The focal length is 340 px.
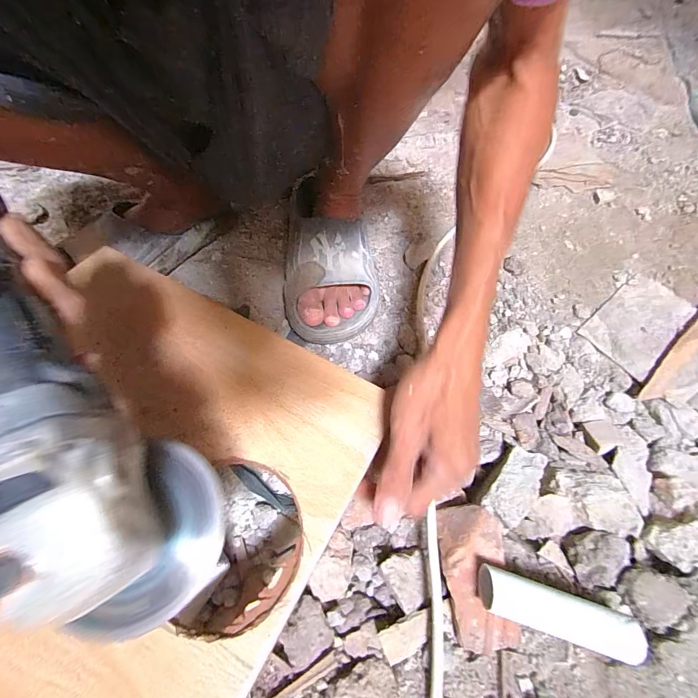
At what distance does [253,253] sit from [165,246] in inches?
4.79

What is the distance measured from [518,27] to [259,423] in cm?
38.5

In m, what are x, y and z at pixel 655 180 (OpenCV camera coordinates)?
(0.544, -0.298, 0.604)

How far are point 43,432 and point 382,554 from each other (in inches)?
12.05

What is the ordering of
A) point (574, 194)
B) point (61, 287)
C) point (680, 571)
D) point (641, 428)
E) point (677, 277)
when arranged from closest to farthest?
1. point (61, 287)
2. point (680, 571)
3. point (641, 428)
4. point (677, 277)
5. point (574, 194)

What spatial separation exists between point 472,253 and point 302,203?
0.316 meters

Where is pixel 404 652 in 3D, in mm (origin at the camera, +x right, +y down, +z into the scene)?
(46, 250, 281)

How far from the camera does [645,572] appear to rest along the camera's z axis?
0.977 ft

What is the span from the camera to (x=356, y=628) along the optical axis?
299mm

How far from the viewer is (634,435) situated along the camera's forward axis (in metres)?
0.382

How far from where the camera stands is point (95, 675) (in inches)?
8.40

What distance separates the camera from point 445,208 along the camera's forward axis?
583 mm

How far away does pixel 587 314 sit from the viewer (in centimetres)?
46.4

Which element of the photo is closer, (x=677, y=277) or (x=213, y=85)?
(x=213, y=85)

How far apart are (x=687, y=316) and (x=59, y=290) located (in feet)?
2.200

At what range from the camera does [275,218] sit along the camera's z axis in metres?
0.568

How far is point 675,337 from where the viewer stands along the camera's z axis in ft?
1.439

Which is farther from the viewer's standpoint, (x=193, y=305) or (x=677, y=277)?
(x=677, y=277)

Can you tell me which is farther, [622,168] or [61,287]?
[622,168]

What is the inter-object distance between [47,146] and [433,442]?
0.389 metres

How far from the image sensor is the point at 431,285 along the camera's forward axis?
0.490 meters

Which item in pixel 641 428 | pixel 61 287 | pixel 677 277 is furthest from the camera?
pixel 677 277

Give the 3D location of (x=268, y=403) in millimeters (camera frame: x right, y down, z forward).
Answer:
(-73, 49, 309)
